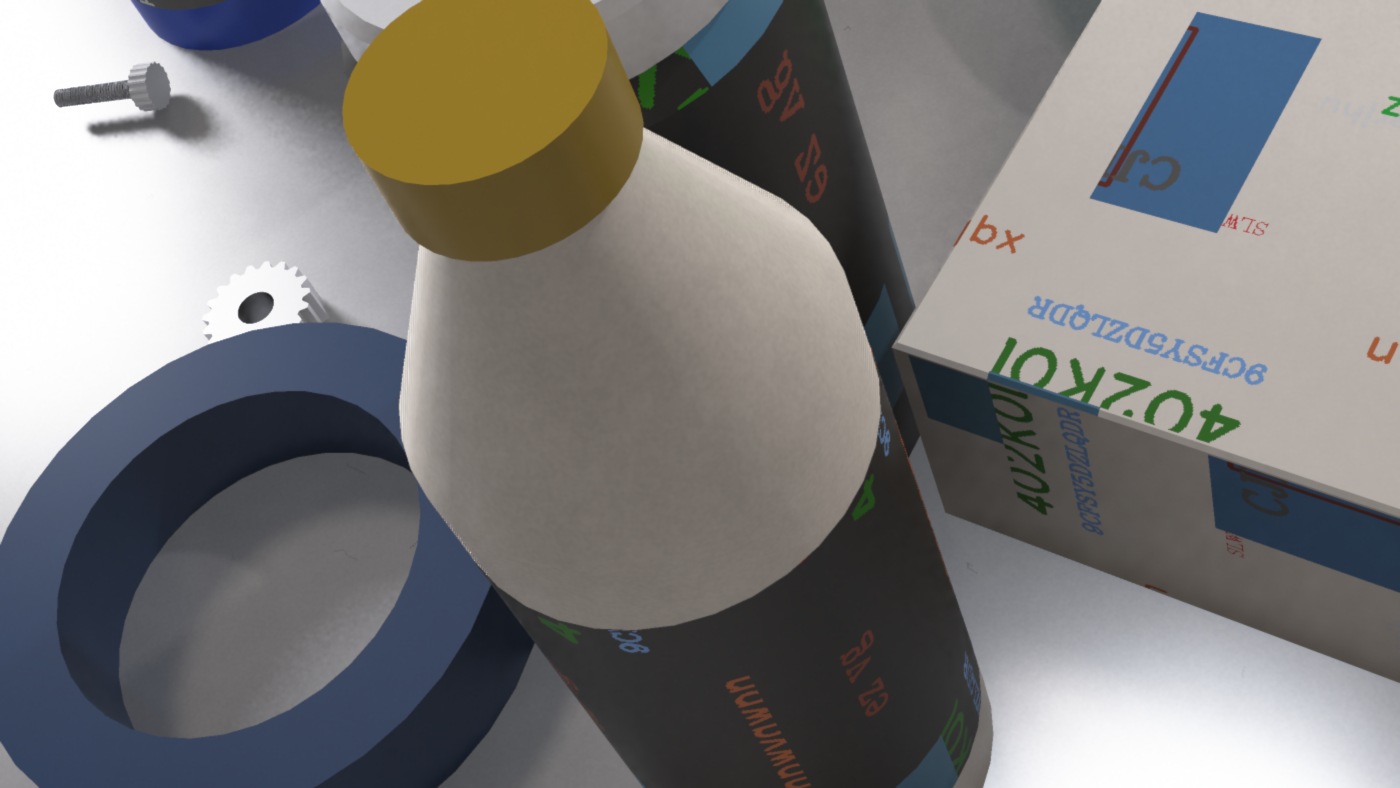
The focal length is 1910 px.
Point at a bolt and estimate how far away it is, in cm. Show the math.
Pixel: (137, 88)
Opposite edges: (53, 98), (169, 84)
Apparent span = sqrt((169 - 53)**2 + (98 - 84)**2) = 117 px
Physical span ~ 3.1 cm
Depth = focal length * physical span / apparent span = 1910 * 3.1 / 117 = 50.6 cm
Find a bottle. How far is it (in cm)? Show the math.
Pixel: (658, 420)
Opposite edges: (423, 489), (866, 338)
Apparent span = sqrt((866 - 423)**2 + (489 - 338)**2) = 468 px
Physical span ~ 5.9 cm
Depth = focal length * physical span / apparent span = 1910 * 5.9 / 468 = 24.1 cm
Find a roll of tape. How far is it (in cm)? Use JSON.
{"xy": [149, 494], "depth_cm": 39.8}
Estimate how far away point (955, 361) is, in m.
0.310
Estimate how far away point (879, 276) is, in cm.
32.9
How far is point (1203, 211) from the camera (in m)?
0.313
